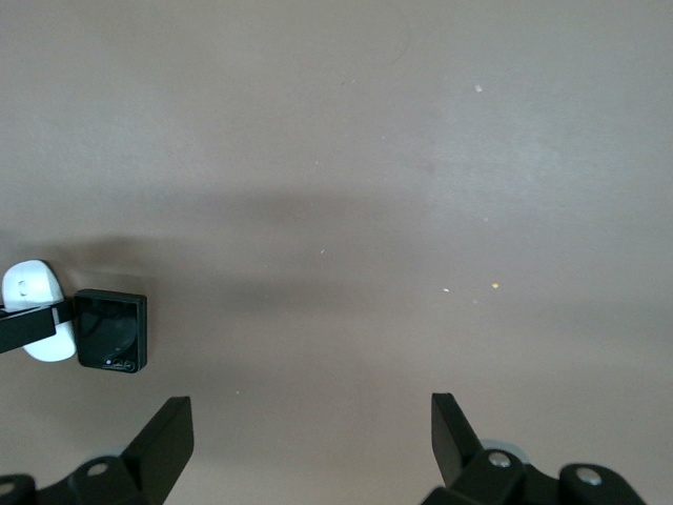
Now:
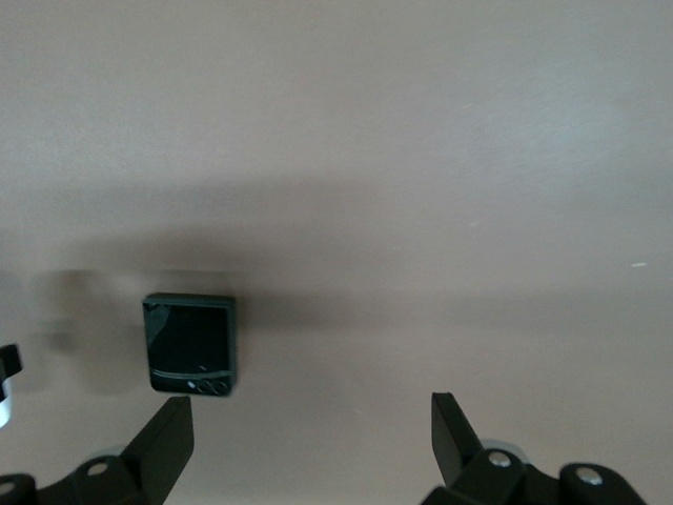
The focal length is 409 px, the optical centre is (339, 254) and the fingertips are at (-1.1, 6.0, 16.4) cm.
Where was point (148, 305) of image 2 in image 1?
[83, 298]
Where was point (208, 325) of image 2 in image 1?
[123, 317]
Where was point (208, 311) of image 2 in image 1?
[124, 306]
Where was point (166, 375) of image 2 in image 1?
[92, 354]
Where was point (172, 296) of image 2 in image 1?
[101, 292]
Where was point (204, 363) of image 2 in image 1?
[119, 346]
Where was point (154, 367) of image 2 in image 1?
[83, 347]
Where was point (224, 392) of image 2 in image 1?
[132, 370]
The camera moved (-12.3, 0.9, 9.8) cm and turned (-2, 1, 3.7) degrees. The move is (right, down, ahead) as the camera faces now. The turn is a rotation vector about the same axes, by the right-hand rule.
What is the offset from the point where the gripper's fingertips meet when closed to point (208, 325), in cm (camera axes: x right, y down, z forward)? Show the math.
Same point in image 1: (123, 317)
Lens distortion: small
With the camera's turn undone = (123, 317) rotated by (2, -1, -3.7) degrees = (119, 317)
Disparity in x = 119 - 208 = -89 px
Pixels from centre = 119 - 339 = -220 px
Depth = (focal length * move right - pixels from centre * move ahead) / disparity = (409 * (-12.3) - (-220) * 9.8) / (-89) = (-5030.7 - (-2156)) / (-89) = -2874.7 / (-89) = 32.3 cm
Right of the camera = (x - centre x) * depth / focal length = (208 - 339) * 32.3 / 409 = -10.3 cm
Down from the camera = (y - centre y) * depth / focal length = (325 - 254) * 32.3 / 409 = 5.6 cm
From the fingertips = (right, down, depth) - fingertips = (-10.3, 5.6, 32.3) - (-1.1, 6.0, 16.4) = (-9.2, -0.4, 15.9) cm
If I closed now, would that point be between the fingertips? no
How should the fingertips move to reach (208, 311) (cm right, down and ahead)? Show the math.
Same point in image 1: (124, 306)
Lens distortion: small
With the camera's turn undone = (124, 306) rotated by (2, -1, -3.7) degrees = (119, 306)
Disparity in x = 119 - 208 = -89 px
Pixels from centre = 119 - 339 = -220 px
Depth = (focal length * move right - pixels from centre * move ahead) / disparity = (409 * (-12.3) - (-220) * 9.8) / (-89) = (-5030.7 - (-2156)) / (-89) = -2874.7 / (-89) = 32.3 cm
Right of the camera = (x - centre x) * depth / focal length = (208 - 339) * 32.3 / 409 = -10.3 cm
Down from the camera = (y - centre y) * depth / focal length = (311 - 254) * 32.3 / 409 = 4.5 cm
From the fingertips = (right, down, depth) - fingertips = (-10.3, 4.5, 32.3) - (-1.1, 6.0, 16.4) = (-9.2, -1.5, 15.9) cm
If I closed now, would that point be between the fingertips? no
